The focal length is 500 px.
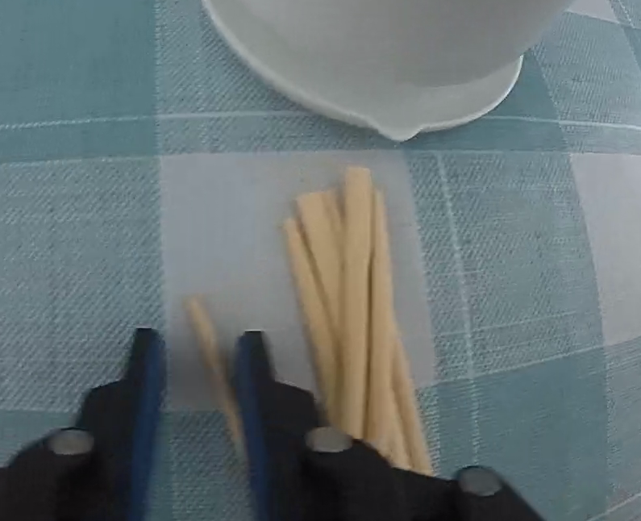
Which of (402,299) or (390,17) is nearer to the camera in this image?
(390,17)

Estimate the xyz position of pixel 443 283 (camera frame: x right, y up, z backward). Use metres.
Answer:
(0.037, -0.007, -0.147)

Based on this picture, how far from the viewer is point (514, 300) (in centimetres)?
15.2

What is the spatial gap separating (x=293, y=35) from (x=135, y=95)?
0.171 ft

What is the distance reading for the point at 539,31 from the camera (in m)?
0.11

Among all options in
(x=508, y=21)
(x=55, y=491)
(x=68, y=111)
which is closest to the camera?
(x=55, y=491)

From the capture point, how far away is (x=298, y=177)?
14.2 cm

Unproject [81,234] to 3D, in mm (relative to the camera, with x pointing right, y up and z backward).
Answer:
(-64, 7, -122)

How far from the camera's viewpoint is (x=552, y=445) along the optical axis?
14.6cm

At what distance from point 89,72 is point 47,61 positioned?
15 mm

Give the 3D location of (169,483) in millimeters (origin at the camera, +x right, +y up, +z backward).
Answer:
(-36, -59, -116)

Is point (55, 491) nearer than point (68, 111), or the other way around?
point (55, 491)

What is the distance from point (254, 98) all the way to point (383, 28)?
0.05 meters

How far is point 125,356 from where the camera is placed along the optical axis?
0.392 feet

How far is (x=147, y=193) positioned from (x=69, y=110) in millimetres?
37

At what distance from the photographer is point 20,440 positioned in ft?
0.35

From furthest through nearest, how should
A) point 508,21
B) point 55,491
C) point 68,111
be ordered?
point 68,111 > point 508,21 > point 55,491

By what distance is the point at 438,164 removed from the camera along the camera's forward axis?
155mm

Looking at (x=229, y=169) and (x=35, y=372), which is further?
(x=229, y=169)

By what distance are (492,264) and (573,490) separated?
8.7 centimetres

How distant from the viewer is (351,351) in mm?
132

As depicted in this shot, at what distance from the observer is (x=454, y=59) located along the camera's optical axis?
11.2cm

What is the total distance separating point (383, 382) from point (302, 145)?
71 millimetres
